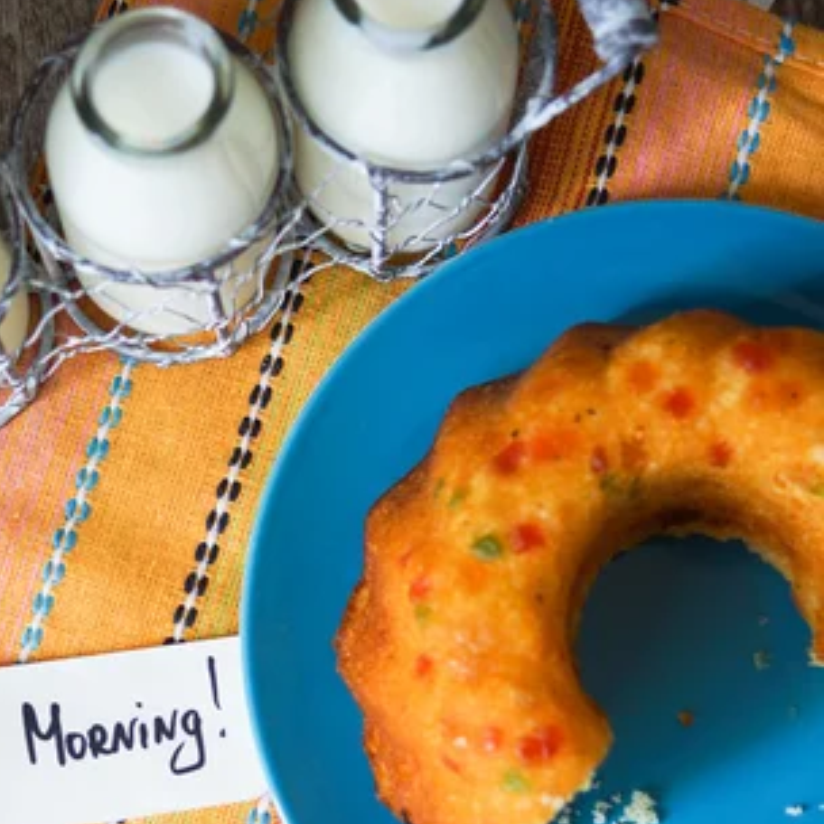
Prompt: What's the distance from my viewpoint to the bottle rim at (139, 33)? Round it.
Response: Somewhere near 59 centimetres.

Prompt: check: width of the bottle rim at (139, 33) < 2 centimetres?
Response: no

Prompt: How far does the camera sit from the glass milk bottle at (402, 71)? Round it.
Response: Close to 59 centimetres.

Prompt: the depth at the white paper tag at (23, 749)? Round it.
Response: Somewhere near 71 centimetres.

